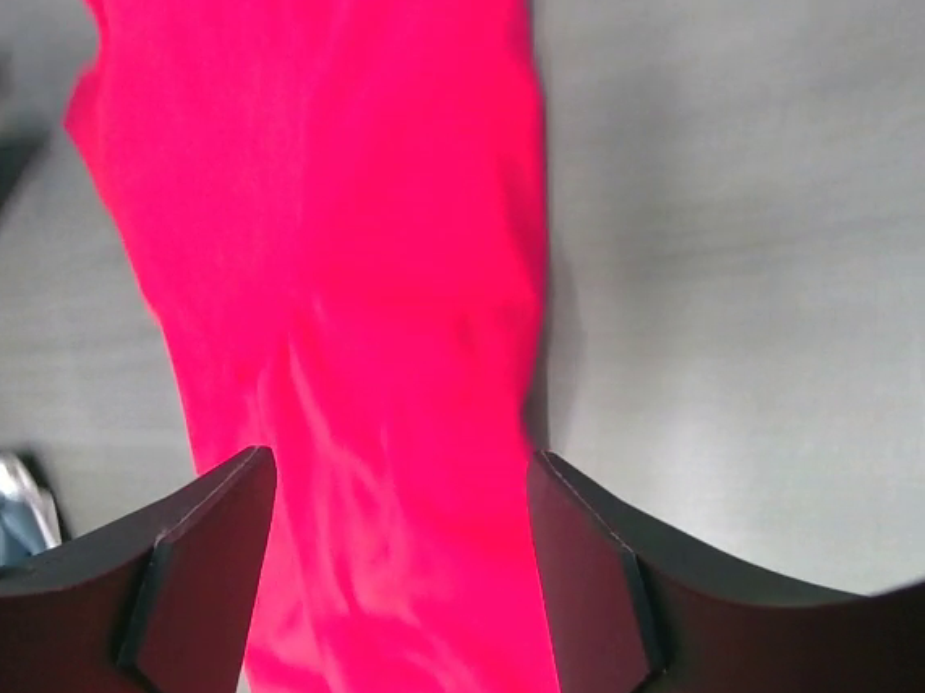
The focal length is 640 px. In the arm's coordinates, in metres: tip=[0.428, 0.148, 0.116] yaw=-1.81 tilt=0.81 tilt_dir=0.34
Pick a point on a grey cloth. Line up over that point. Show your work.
Grey cloth: at (5, 533)
Going straight down, the gripper lands at: (531, 385)
Offset right in the picture ≈ -0.319 m
Offset up in the picture ≈ -0.125 m
Picture right, in the arm's axes = (cos(yaw), sin(yaw)) = (cos(-1.81), sin(-1.81)) = (-0.237, -0.972)
Picture up, in the arm's axes = (-sin(yaw), cos(yaw)) = (0.972, -0.237)
Move = offset right * picture right + offset up * picture up = -0.319 * (-0.237, -0.972) + (-0.125) * (0.972, -0.237) = (-0.046, 0.340) m
Goal = tip + move = (0.428, 0.148) + (-0.046, 0.340) = (0.382, 0.488) m
Distance to move = sqrt((-0.046)^2 + 0.340^2) = 0.343 m
Lined up before moving (within 0.02 m)? 0.343 >= 0.02, so no
